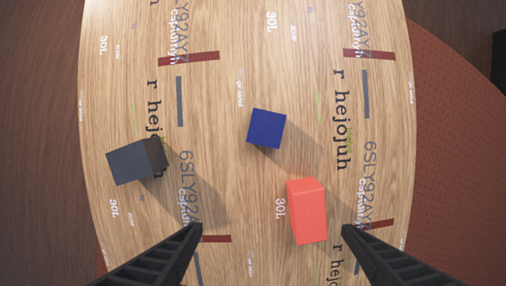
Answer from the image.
**Forward gap along the approach axis between gripper tips and the block seen at (137, 160) (mm)? A rough figure will do.**
~82 millimetres

**Are my finger tips less than 200 millimetres off from the block seen at (266, 128)? Answer yes or no.**
Yes

**Does the ray from the fingers go within 30 millimetres of the block seen at (307, 210)? Answer yes or no.**
No

**Figure out if the end effector must move up or down in its own image frame to point at the block seen at (137, 160).**
Up

**Looking at the fingertips, which is closer: point (261, 132) or point (256, 83)?**
Point (261, 132)

**What is the remaining forward travel for the fingers to reach the block seen at (307, 210) (mm)? A rough figure will do.**
~79 millimetres

**How big is the gap between the gripper tips and point (489, 160) (mm)? A rough figure will do.**
~365 millimetres

**Figure out whether the block seen at (137, 160) lies left or right of the hand.**
Left

